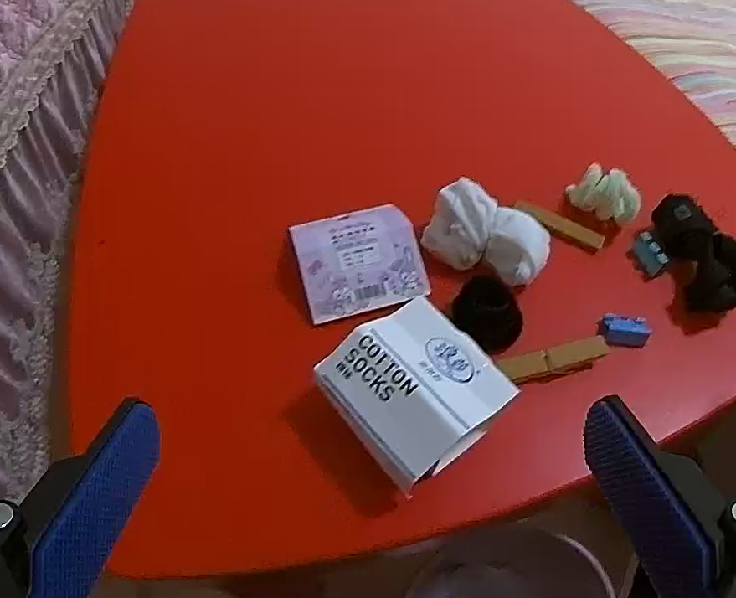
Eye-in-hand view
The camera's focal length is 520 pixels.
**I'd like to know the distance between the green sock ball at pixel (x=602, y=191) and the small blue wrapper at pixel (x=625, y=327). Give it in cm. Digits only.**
8.9

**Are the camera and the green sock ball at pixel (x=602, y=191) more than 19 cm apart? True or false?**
True

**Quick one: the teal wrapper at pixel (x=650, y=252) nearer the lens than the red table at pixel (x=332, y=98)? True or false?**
True

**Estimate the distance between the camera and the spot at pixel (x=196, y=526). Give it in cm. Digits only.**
20.8

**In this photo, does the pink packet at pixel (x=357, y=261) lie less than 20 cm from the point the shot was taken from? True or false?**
False

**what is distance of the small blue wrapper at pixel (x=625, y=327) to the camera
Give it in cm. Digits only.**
25.0

